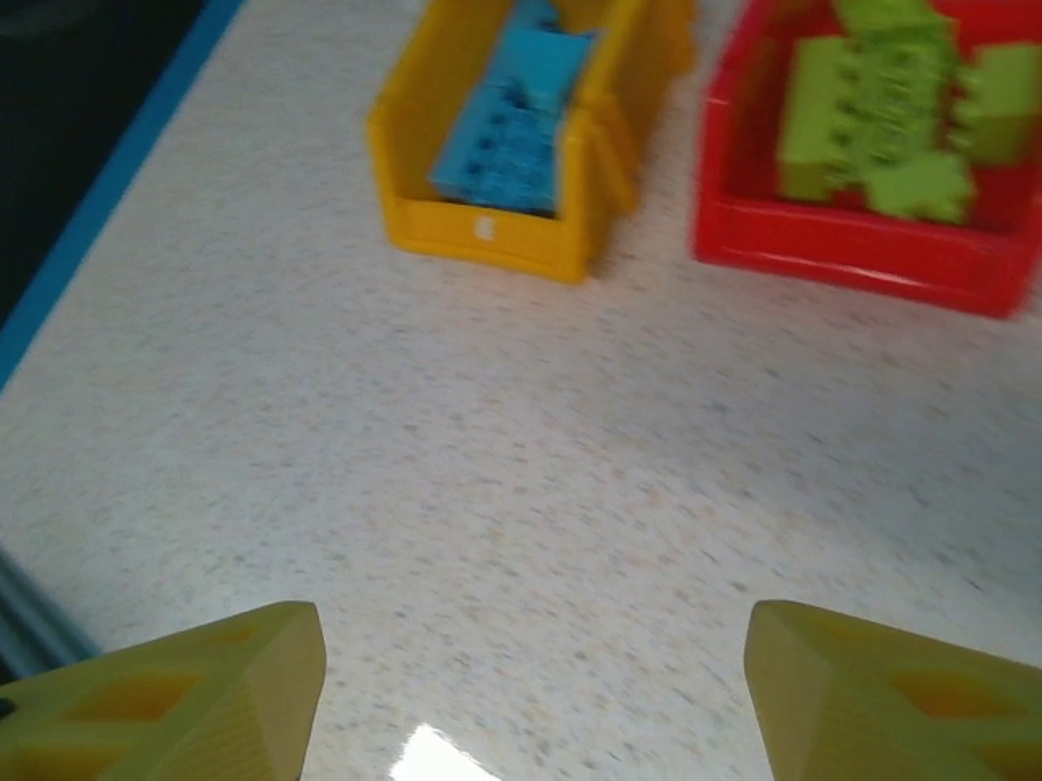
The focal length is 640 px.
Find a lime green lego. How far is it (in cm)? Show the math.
Position in the image: (997, 114)
Opposite edges: (995, 46), (995, 165)
Apparent span = 165 - 46 = 119 px
Real span: about 4.4 cm
Distance from the camera = focal length * real span / apparent span = 640 * 4.4 / 119 = 23.7 cm
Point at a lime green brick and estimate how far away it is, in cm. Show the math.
Position in the image: (819, 121)
Opposite edges: (784, 112), (855, 123)
Apparent span = sqrt((855 - 784)^2 + (123 - 112)^2) = 72 px
Real span: about 2.9 cm
Distance from the camera = focal length * real span / apparent span = 640 * 2.9 / 72 = 25.8 cm
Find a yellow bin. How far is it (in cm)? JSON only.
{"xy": [645, 47], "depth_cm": 29.1}
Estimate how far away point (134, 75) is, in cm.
57.9
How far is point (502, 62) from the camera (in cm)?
34.8
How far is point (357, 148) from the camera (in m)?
0.430
